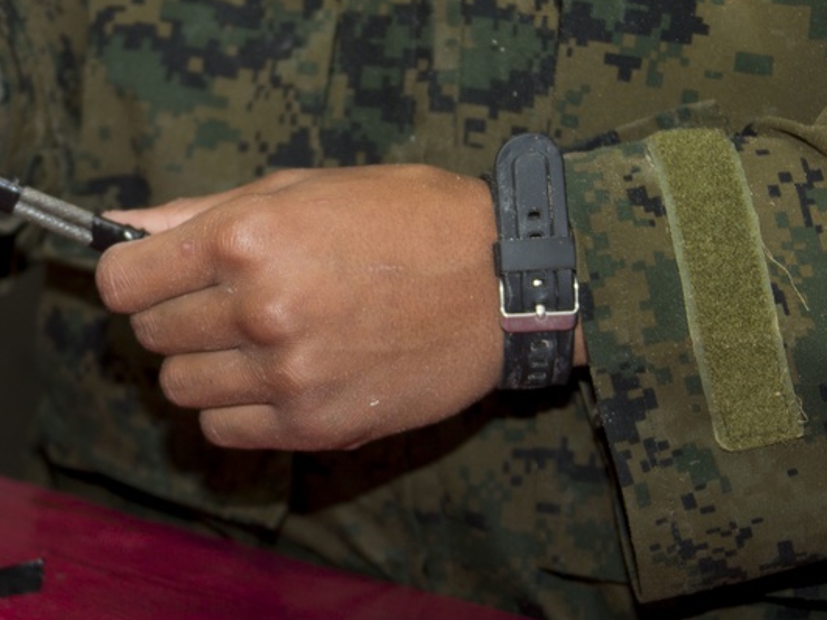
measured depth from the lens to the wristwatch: 597 millimetres
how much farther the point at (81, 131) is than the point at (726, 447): 172 millimetres
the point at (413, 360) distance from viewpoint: 598 millimetres
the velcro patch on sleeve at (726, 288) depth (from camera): 594 millimetres
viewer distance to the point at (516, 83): 680 millimetres
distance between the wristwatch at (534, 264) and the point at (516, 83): 99 millimetres
